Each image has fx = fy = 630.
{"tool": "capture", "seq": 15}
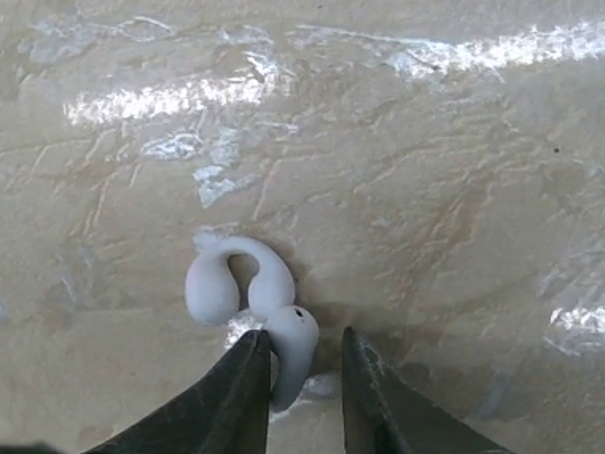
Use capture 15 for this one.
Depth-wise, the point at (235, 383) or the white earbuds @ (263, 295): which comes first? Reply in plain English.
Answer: Between the white earbuds @ (263, 295) and the point at (235, 383), the nearer to the camera turns out to be the point at (235, 383).
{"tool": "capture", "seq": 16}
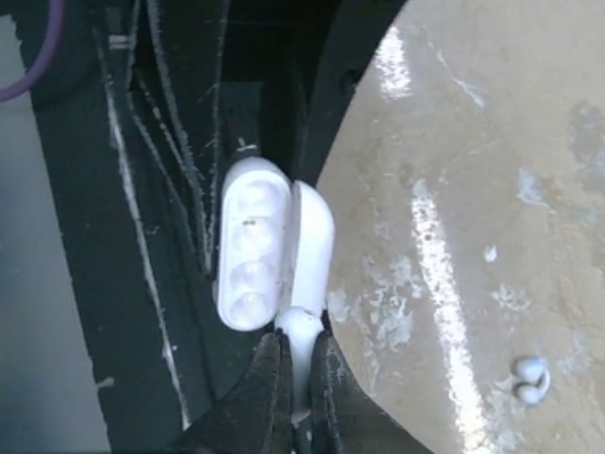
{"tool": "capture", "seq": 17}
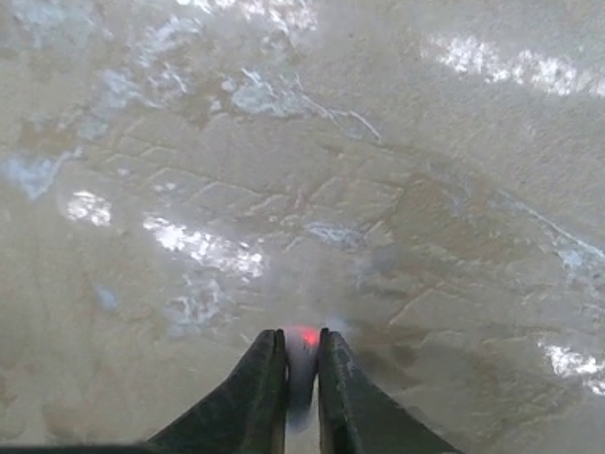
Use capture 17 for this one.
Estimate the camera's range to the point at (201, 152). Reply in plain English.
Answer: The range from the camera to the point at (201, 152) is 0.187 meters.
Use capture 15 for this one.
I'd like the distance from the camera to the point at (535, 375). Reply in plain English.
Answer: Measured from the camera, the point at (535, 375) is 0.146 meters away.
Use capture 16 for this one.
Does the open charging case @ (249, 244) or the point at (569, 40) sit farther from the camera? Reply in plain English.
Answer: Of the open charging case @ (249, 244) and the point at (569, 40), the one with the larger depth is the point at (569, 40).
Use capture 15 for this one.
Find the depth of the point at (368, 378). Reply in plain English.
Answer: The estimated depth of the point at (368, 378) from the camera is 0.107 meters.
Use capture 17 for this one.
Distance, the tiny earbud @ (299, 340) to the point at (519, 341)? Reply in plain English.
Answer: The actual distance between the tiny earbud @ (299, 340) and the point at (519, 341) is close to 0.062 meters.
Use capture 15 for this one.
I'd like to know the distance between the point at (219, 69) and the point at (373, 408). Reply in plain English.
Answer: From the point at (219, 69) to the point at (373, 408) it is 0.101 meters.
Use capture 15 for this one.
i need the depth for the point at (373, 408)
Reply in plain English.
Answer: The z-distance from the camera to the point at (373, 408) is 0.094 meters.
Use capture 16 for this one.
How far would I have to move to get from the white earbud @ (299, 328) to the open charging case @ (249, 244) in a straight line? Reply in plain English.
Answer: Straight-line distance, the white earbud @ (299, 328) to the open charging case @ (249, 244): 0.078 meters.
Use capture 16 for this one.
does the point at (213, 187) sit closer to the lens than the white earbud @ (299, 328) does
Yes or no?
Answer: no
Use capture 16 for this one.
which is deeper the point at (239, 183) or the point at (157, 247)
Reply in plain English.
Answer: Of the point at (239, 183) and the point at (157, 247), the one sitting further away is the point at (157, 247).
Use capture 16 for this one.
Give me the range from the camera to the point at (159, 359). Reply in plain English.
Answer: The point at (159, 359) has a depth from the camera of 0.384 meters.
